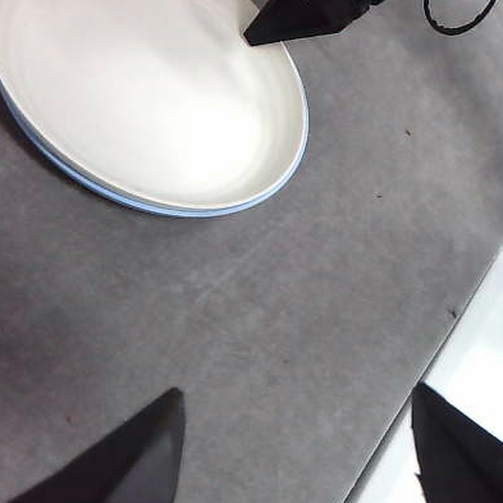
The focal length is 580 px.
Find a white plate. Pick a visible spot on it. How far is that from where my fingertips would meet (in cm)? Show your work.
Where the fingertips would meet: pixel (304, 402), depth ~ 12.3 cm
White plate: pixel (132, 77), depth ~ 38.1 cm
Forward = object depth - fingertip depth = 38.1 - 12.3 = 25.8 cm
Right of the fingertips ~ -11.1 cm
Down from the fingertips ~ -15.1 cm
Total distance = sqrt(forward**2 + right**2 + down**2) = sqrt(25.8**2 + (-11.1)**2 + (-15.1)**2) = 31.9 cm
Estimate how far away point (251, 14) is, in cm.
44.5
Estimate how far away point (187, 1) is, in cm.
42.9
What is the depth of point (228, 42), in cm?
43.4
